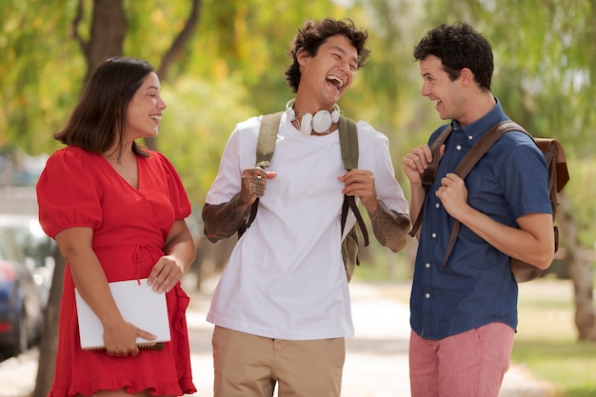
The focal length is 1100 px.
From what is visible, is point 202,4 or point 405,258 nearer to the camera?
point 202,4

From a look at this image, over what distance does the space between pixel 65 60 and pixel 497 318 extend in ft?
34.5

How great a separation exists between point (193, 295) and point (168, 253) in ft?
81.1

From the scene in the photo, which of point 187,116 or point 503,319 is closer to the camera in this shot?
point 503,319

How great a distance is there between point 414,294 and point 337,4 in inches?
545

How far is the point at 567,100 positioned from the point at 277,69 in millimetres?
16621

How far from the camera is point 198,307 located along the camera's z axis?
24297 mm

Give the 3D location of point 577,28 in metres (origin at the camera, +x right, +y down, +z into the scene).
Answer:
(2.73, -1.67, 10.75)

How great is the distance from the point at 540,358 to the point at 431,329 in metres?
11.1

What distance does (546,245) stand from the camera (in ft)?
14.5

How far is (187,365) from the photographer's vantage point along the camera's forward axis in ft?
15.7

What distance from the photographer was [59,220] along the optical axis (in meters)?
4.46

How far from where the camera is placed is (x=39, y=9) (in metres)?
12.3

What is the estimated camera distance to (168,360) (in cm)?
463

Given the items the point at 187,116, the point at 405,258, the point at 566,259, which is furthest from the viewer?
the point at 405,258

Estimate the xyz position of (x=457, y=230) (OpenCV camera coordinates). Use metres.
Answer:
(0.67, 0.14, 4.62)

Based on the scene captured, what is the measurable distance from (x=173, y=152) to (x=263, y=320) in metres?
21.2

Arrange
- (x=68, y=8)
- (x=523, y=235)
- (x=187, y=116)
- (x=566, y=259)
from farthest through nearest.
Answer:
(x=187, y=116), (x=566, y=259), (x=68, y=8), (x=523, y=235)

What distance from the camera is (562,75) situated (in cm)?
1228

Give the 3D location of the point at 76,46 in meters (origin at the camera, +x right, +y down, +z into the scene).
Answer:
(-2.77, -1.90, 13.73)

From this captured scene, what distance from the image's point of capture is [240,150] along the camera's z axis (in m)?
5.14

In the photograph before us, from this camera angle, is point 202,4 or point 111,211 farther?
point 202,4

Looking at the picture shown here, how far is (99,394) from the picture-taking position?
14.8 ft
